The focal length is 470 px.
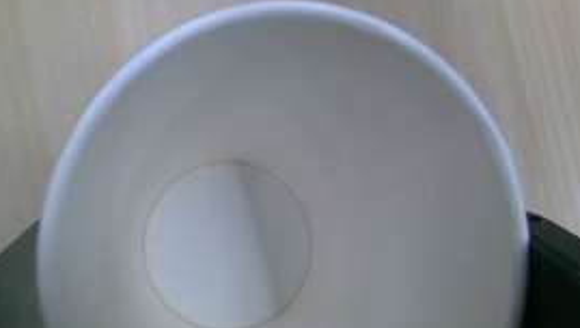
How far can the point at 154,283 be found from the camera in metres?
0.142

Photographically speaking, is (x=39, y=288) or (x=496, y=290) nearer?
(x=39, y=288)

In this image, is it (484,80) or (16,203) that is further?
(484,80)

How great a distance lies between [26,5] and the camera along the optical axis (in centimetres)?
15.4

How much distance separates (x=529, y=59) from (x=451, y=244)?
143 mm

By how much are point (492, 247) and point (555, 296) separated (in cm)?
1.2

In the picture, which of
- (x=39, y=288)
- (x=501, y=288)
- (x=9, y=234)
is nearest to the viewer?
(x=39, y=288)

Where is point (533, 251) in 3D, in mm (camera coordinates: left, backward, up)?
(-40, -81, -15)

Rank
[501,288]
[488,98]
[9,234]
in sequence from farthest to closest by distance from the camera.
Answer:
1. [488,98]
2. [9,234]
3. [501,288]

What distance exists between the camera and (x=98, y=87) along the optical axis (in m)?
0.156

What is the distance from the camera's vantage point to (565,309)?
0.243ft

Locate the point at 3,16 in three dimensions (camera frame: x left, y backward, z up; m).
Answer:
(0.096, -0.151, 0.050)

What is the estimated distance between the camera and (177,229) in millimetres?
147

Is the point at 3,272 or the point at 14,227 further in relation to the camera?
the point at 14,227

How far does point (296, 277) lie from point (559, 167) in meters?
0.122

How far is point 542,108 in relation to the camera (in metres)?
0.202

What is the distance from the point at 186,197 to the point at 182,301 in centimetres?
3.3

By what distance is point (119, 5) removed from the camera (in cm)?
16.3

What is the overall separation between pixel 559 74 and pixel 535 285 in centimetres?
15.5

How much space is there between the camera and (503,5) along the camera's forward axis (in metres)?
0.205

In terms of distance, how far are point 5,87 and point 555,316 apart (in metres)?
0.161

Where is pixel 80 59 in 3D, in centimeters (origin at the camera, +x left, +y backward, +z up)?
(7.1, -15.6, 3.6)

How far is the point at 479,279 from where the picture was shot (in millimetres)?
86
